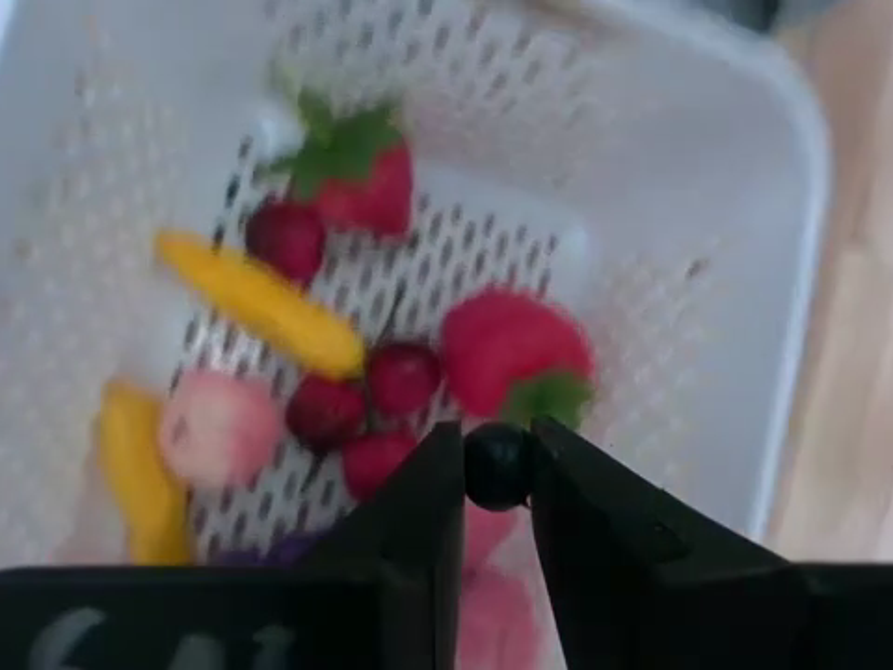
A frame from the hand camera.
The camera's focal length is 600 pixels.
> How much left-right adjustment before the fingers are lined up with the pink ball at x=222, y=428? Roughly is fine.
Left by 3 inches
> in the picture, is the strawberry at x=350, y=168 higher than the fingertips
Yes
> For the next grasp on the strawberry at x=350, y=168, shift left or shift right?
Left
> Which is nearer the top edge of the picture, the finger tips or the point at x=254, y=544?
The finger tips
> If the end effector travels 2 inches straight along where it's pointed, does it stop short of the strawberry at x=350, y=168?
Yes
